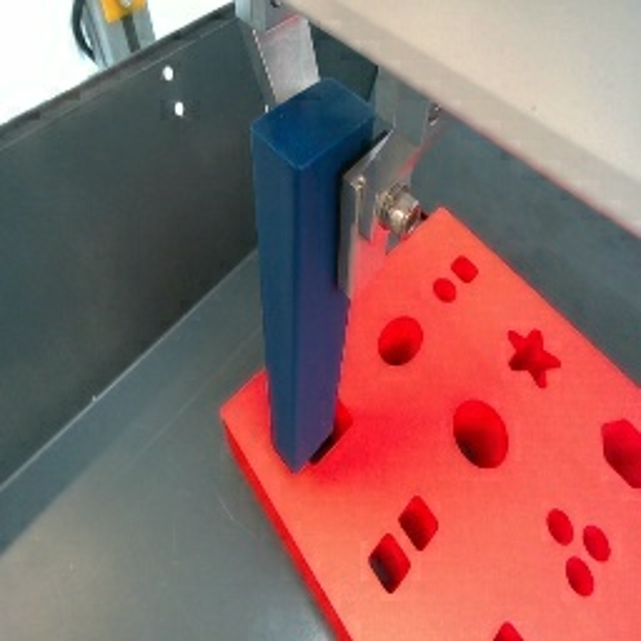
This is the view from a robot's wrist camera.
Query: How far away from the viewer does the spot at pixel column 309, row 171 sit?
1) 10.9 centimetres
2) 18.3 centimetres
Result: 1
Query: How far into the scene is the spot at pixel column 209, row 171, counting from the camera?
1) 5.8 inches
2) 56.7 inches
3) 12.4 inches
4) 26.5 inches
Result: 3
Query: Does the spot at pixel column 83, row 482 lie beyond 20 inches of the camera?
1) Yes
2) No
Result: 2
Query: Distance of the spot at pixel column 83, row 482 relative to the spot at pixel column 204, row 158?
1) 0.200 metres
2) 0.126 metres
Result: 1
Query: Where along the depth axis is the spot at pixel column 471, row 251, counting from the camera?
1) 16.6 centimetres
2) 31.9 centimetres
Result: 2
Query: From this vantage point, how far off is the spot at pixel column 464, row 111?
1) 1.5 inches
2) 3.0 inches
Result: 2
